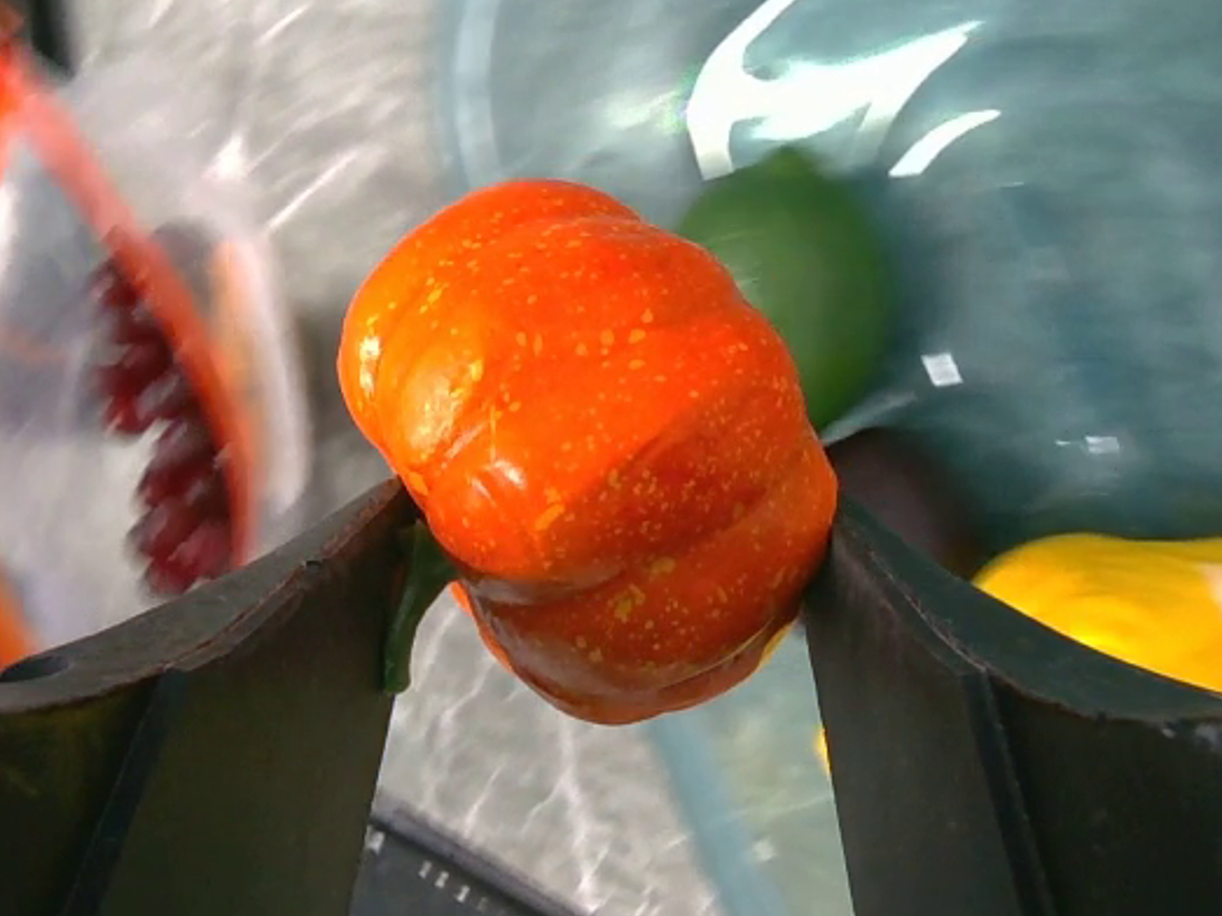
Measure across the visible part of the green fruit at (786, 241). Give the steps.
True span ≈ 6.4 cm
Endpoints: (737, 172), (874, 367)
Apparent span = √((874 - 737)² + (367 - 172)²) = 238 px
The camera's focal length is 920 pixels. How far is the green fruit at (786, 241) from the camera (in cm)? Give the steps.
Depth = focal length · true span / apparent span = 920 · 6.4 / 238 = 24.7 cm
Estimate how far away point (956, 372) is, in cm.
27.4
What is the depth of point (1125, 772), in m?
0.049
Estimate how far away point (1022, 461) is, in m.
0.268
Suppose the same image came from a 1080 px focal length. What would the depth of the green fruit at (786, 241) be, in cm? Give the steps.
Depth = focal length · true span / apparent span = 1080 · 6.4 / 238 = 29.0 cm
